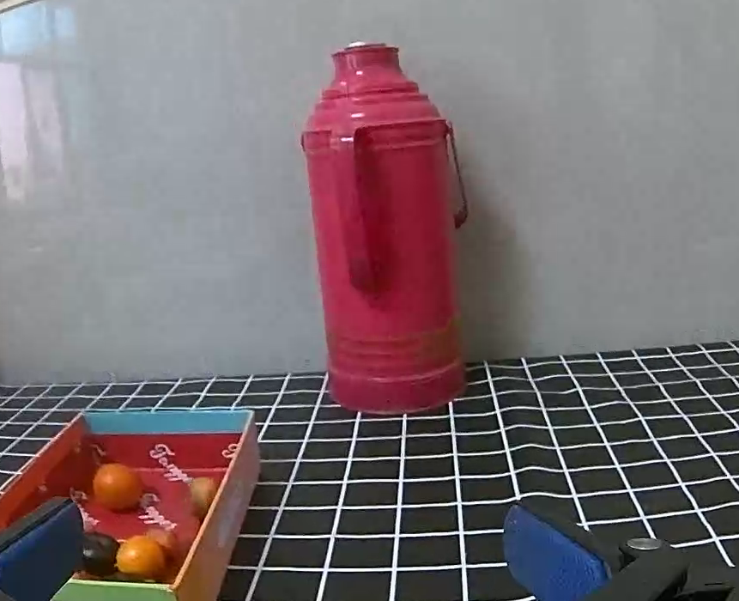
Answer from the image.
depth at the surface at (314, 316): 30.2 in
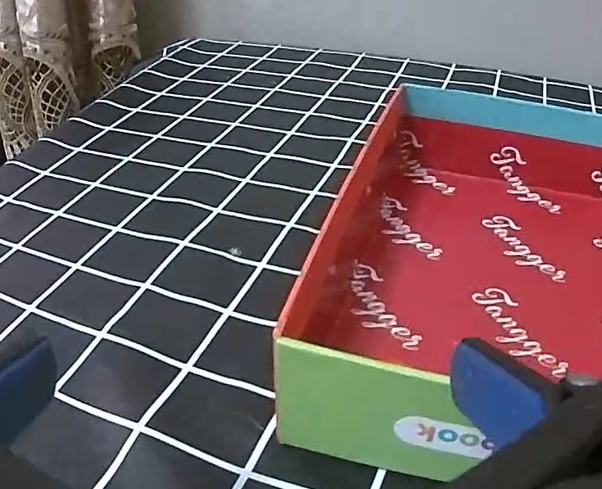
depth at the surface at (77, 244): 12.9 in
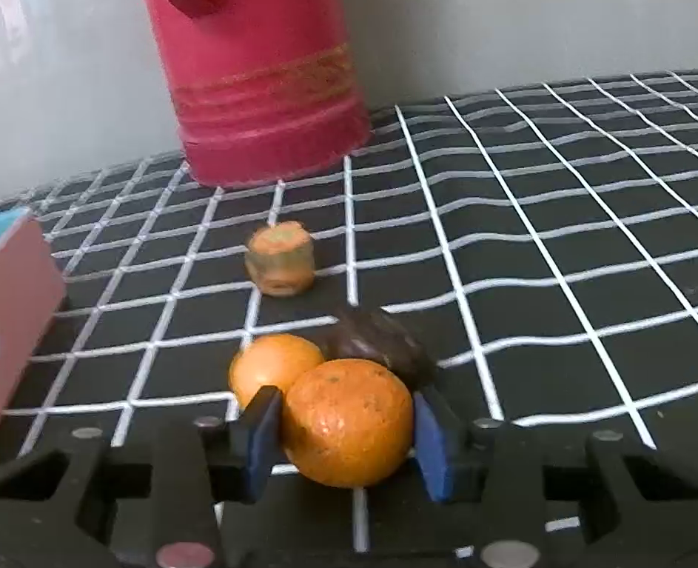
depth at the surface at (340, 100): 14.8 in
